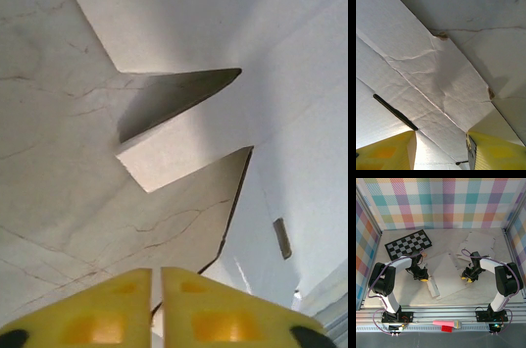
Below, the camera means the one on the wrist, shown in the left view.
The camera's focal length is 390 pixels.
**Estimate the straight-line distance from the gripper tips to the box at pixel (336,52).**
roughly 8.9 centimetres

